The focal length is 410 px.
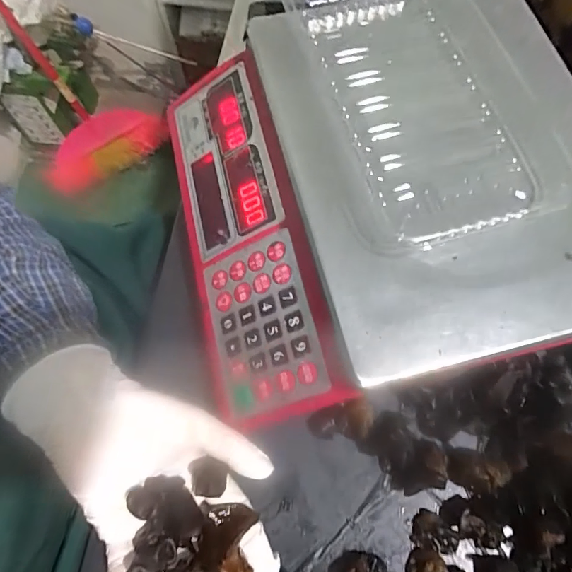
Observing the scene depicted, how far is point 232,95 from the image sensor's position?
14.03 inches

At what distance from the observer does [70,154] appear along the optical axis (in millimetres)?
1372

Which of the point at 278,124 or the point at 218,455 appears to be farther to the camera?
the point at 278,124

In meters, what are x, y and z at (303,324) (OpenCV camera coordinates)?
(0.012, 0.026, 0.264)

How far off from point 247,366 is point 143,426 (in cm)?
7.5

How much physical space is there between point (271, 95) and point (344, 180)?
86mm

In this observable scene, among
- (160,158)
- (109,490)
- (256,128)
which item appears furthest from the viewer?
(160,158)

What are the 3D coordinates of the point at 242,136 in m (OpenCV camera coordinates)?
(-0.034, -0.119, 0.343)

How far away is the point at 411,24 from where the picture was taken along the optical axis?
32.1 cm

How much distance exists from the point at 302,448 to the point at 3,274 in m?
0.228

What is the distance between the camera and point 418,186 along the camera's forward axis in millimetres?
262

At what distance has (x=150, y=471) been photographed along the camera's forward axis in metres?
0.248

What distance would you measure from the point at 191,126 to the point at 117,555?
12.97 inches

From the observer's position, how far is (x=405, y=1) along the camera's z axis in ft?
1.085

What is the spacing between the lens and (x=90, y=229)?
1.351 ft

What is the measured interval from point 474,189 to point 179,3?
122.1 centimetres

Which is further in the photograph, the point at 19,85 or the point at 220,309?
the point at 19,85

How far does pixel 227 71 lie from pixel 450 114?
0.192m

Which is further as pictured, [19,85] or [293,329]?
[19,85]

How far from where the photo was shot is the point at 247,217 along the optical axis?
0.317 metres

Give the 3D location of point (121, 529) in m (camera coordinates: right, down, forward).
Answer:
(-0.102, 0.152, 0.248)

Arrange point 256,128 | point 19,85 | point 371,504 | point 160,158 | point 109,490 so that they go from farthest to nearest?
point 160,158, point 19,85, point 256,128, point 371,504, point 109,490

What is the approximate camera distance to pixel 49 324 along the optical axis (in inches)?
10.54
